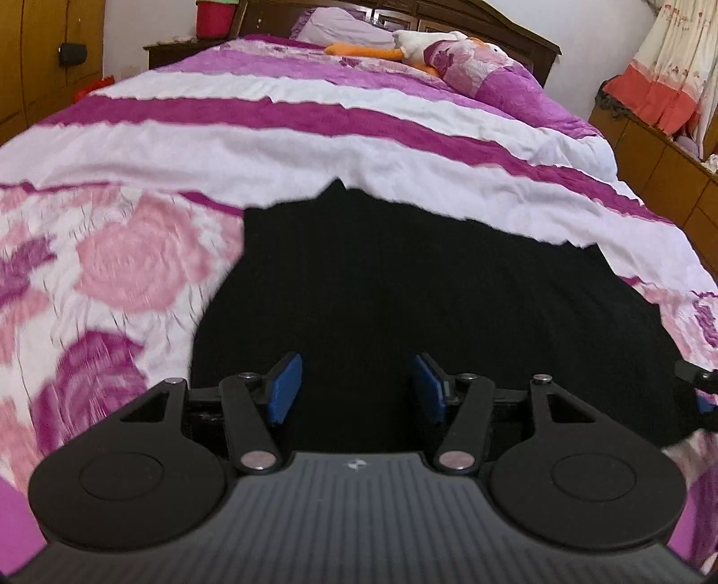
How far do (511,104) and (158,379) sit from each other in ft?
3.495

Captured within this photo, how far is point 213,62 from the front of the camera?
865mm

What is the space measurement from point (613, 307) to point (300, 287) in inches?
12.12

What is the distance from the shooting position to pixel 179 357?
0.165 meters

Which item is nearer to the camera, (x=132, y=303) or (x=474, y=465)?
(x=474, y=465)

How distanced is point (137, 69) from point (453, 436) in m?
2.604

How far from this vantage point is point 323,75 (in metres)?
0.820

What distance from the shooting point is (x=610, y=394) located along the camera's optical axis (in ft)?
0.643

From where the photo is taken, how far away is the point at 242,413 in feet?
0.253

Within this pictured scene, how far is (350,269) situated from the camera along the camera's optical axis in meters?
0.238

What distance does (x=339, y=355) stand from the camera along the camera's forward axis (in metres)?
0.183

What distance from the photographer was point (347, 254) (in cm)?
24.7

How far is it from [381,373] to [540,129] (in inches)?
30.84

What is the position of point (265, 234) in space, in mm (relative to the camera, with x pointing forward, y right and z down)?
(247, -71, -36)

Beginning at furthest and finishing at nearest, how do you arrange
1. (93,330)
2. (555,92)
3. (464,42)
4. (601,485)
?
(555,92) > (464,42) > (93,330) > (601,485)

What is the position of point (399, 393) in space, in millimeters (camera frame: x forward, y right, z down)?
(172, 22, 59)

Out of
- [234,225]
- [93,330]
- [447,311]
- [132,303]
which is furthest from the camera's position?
[234,225]

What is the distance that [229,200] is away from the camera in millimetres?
279

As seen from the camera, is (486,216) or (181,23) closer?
(486,216)

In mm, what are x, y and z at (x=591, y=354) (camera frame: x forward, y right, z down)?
(224, 192, 59)

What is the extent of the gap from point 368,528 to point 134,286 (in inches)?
8.40

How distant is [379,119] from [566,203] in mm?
329

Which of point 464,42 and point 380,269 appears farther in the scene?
point 464,42
